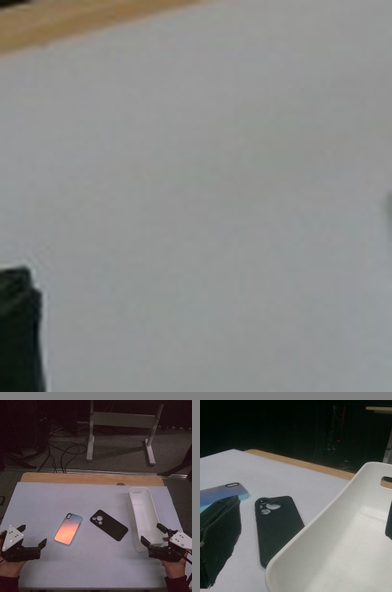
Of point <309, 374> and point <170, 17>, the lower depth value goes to point <309, 374>.
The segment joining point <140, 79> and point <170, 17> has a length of 5.9 cm.
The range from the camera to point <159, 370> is 25.8 cm.
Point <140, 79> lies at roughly 39.7 cm from the camera.
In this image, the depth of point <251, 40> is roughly 41.1 cm.
